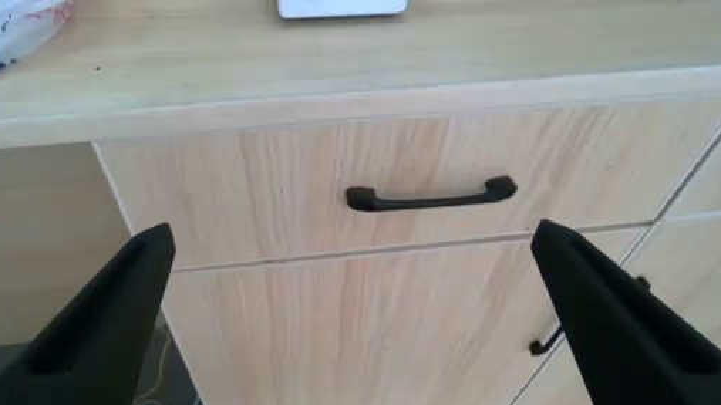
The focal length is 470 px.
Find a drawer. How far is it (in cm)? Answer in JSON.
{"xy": [246, 189], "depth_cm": 32.9}
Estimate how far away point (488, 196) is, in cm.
34.0
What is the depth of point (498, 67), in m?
0.31
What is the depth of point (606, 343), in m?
0.09
